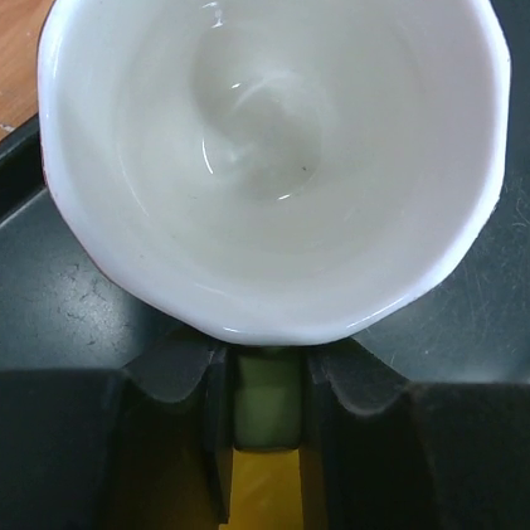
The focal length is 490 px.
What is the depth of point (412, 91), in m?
0.108
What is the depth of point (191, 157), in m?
0.118
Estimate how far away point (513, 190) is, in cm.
22.7
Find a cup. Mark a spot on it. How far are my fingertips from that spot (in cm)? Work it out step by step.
Where the fingertips would meet: at (268, 293), depth ≈ 14.9 cm
Cup: at (276, 101), depth ≈ 12.5 cm
Forward = object depth − fingertip depth = 12.5 − 14.9 = -2.4 cm
Right of the fingertips ≈ 0.2 cm
Down from the fingertips ≈ -5.2 cm
Straight-line distance = √(forward² + right² + down²) = √((-2.4)² + 0.2² + (-5.2)²) = 5.7 cm
